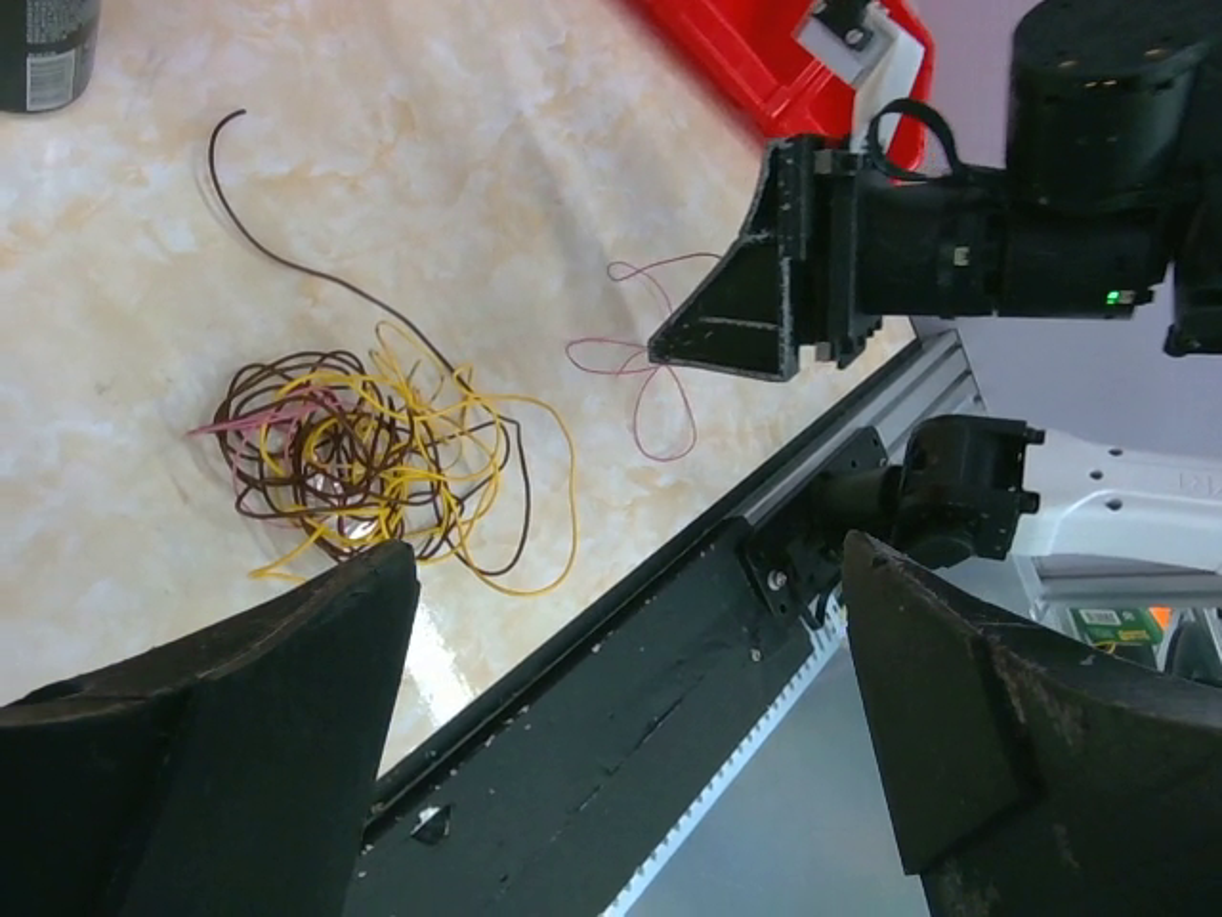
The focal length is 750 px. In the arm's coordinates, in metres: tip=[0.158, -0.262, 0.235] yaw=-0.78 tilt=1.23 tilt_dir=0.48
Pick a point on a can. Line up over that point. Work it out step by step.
Can: at (48, 37)
Spot straight below the gripper: (293, 603)
Error right in the image: about -0.113 m
Error up in the image: about 0.177 m
Image right, in the arm's axes = (cos(yaw), sin(yaw)) = (cos(-0.78), sin(-0.78)) = (0.711, -0.703)
Image up, in the arm's axes = (-sin(yaw), cos(yaw)) = (0.703, 0.711)
Move = error right * image right + error up * image up = -0.113 * (0.711, -0.703) + 0.177 * (0.703, 0.711) = (0.044, 0.205) m
Goal = tip + move = (0.158, -0.262) + (0.044, 0.205) = (0.202, -0.057) m
Distance to move = sqrt(0.044^2 + 0.205^2) = 0.210 m
Lined up before the move (within 0.02 m)? 0.210 >= 0.02, so no
